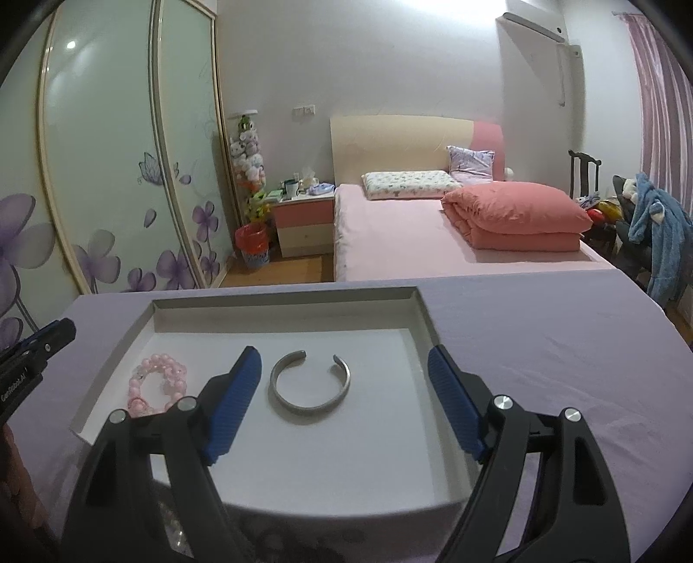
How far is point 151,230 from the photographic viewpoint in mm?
1067

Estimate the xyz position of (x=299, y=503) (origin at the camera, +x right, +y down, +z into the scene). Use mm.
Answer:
(-29, 141, 124)

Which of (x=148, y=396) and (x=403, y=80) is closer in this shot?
(x=148, y=396)

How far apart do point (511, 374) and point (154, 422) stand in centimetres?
25.2

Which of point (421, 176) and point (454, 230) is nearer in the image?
point (454, 230)

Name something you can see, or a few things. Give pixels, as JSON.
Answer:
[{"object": "bangle", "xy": [307, 410]}]

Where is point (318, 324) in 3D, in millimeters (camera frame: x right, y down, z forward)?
(-28, 42, 268)

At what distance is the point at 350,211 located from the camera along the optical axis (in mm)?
1494

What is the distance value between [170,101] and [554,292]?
6.036 feet

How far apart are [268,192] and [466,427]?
220.8 cm

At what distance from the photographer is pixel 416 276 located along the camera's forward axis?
0.903m

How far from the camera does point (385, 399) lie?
19.3 centimetres

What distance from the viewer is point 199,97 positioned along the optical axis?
1.325m

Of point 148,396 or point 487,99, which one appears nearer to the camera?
point 148,396

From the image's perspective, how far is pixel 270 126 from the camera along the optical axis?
1777 millimetres

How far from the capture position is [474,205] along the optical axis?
99.7 cm

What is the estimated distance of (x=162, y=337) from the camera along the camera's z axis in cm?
26.3

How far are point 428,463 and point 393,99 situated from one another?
219.7 cm
